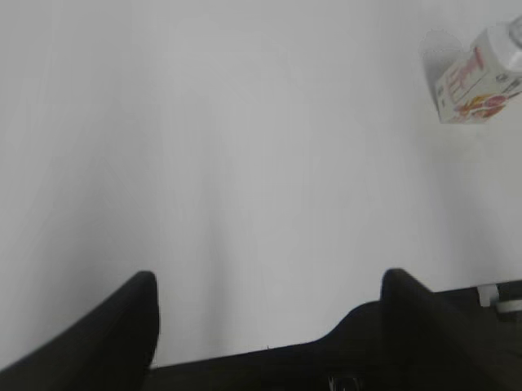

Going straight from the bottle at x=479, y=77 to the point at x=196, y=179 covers twenty-six centimetres.
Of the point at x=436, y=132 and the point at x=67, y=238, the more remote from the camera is the point at x=436, y=132.
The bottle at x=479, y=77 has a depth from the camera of thirty-five centimetres.
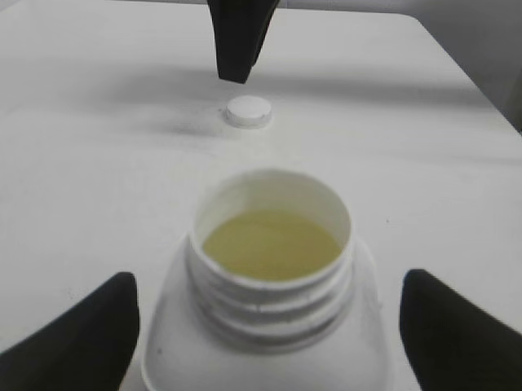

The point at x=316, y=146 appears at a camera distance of twenty-nine centimetres.
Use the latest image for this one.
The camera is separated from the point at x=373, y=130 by thirty-one centimetres.
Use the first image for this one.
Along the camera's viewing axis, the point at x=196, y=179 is thirty-five centimetres out.
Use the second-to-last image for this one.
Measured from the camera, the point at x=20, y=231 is thirty-two centimetres away.
